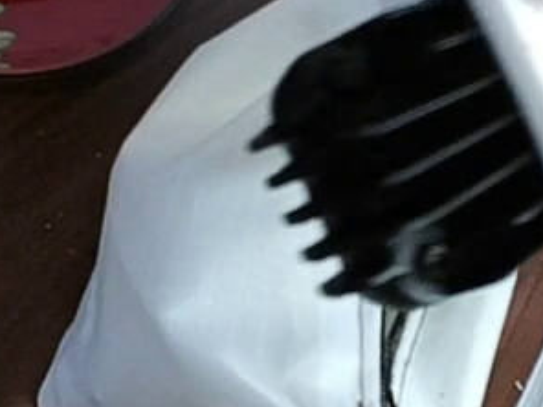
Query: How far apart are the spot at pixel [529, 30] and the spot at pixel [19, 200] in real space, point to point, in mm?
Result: approx 156 millimetres
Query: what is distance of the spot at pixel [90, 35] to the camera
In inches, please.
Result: Its depth is about 7.4 inches.
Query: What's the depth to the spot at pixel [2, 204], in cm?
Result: Roughly 17.4 centimetres.
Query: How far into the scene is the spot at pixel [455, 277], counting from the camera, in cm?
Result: The camera is 6.2 centimetres from the spot at pixel [455, 277].
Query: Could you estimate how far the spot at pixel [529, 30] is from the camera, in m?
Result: The camera is 0.063 metres from the spot at pixel [529, 30].
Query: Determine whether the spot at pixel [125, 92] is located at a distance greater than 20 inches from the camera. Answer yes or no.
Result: no
